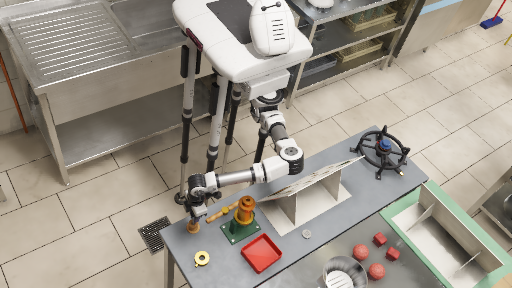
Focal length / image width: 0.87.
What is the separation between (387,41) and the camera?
4076 mm

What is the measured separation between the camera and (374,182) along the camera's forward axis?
2172mm

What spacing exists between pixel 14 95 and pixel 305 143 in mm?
2022

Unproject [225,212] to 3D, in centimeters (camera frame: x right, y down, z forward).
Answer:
(-13.0, 29.1, 190.9)

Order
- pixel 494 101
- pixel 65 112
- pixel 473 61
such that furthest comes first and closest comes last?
pixel 473 61 → pixel 494 101 → pixel 65 112

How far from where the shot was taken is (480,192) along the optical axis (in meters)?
3.412

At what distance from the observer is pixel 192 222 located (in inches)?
71.63

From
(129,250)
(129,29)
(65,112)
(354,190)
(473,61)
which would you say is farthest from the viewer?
(473,61)

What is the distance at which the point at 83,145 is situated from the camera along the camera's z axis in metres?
2.866

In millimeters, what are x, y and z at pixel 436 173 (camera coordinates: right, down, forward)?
(1394, 228, 3464)

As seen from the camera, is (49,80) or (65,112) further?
(65,112)

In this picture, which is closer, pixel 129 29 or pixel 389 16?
pixel 129 29

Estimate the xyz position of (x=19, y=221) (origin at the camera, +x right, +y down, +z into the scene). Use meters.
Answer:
(-1.417, 0.464, 2.688)

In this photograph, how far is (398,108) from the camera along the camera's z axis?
3872mm

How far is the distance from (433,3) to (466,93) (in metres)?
0.955

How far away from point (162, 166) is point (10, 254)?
1044 millimetres

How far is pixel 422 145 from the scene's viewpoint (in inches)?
143.03

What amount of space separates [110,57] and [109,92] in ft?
0.652

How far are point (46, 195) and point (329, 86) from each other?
2.389 meters

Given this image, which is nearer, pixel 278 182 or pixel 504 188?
pixel 278 182

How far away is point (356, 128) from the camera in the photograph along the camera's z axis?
11.932 feet

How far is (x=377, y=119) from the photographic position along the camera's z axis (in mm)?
3743

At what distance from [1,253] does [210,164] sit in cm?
135.5
